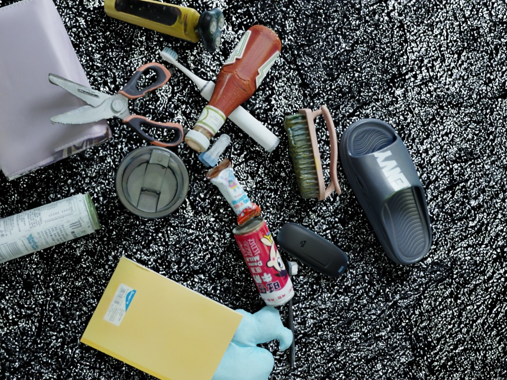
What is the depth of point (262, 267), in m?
0.732
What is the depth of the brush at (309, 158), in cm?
75.1
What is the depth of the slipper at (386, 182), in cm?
78.3
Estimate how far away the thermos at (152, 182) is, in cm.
65.9
